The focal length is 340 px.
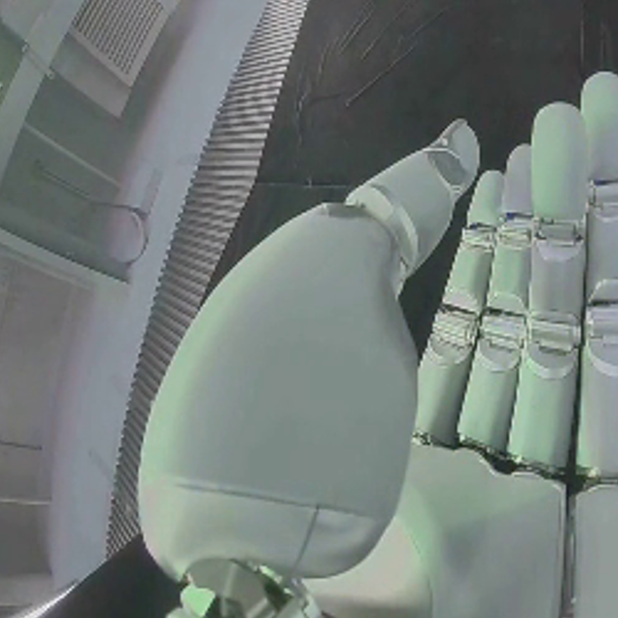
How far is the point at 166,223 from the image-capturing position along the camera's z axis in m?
1.579

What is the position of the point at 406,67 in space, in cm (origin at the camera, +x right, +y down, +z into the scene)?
(26.4, -55.8, 83.0)

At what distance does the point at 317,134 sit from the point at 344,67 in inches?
8.42

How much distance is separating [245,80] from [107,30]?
877 millimetres

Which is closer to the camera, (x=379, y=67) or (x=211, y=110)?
(x=379, y=67)

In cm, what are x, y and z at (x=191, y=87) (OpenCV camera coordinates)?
(-69.2, -93.9, 165.9)

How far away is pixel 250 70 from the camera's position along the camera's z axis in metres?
1.398

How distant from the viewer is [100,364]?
1.632 metres

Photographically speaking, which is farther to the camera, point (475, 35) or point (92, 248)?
point (92, 248)

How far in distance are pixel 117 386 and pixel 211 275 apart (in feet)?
2.726

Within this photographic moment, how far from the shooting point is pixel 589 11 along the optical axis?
49.4 cm

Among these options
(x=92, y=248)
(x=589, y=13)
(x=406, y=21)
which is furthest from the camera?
(x=92, y=248)

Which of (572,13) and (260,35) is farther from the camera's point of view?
(260,35)

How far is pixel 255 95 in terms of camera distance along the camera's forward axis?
4.321ft

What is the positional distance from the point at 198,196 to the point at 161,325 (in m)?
0.478

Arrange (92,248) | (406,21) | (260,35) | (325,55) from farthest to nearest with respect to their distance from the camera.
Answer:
1. (92,248)
2. (260,35)
3. (325,55)
4. (406,21)

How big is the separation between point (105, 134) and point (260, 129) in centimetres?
118.6

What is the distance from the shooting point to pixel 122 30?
146.1 centimetres

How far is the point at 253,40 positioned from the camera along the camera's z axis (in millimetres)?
1458

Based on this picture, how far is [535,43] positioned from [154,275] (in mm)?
1673

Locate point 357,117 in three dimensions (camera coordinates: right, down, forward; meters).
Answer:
(0.132, -0.456, 0.921)

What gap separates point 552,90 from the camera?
1.834ft

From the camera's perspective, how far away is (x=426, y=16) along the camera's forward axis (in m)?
0.816
